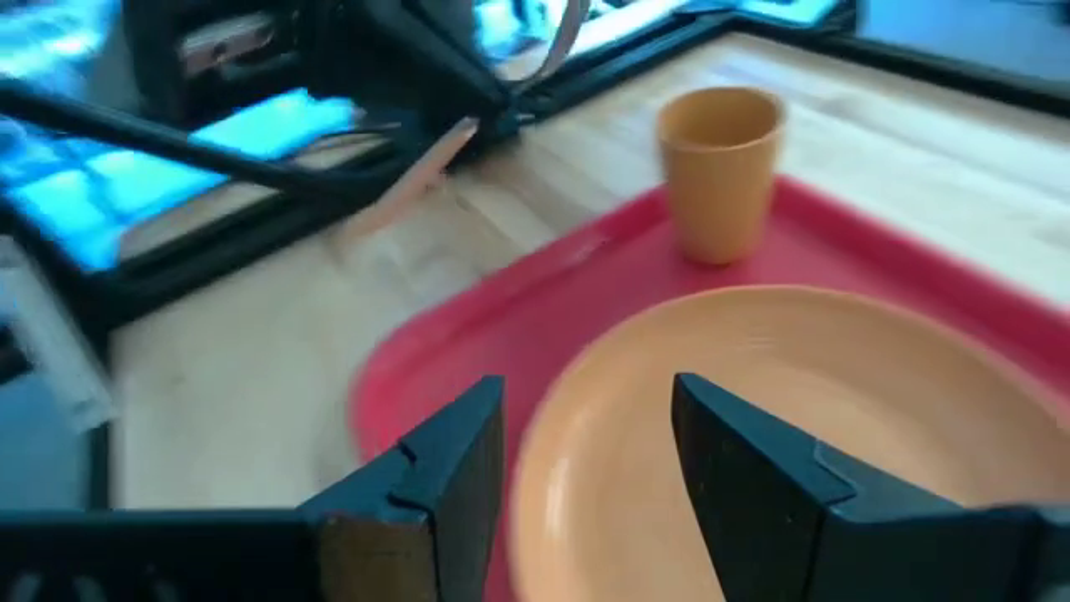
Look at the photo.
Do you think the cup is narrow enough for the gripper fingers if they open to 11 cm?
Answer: Yes.
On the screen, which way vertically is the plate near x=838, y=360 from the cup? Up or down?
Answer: Down.
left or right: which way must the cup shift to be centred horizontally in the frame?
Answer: Left.
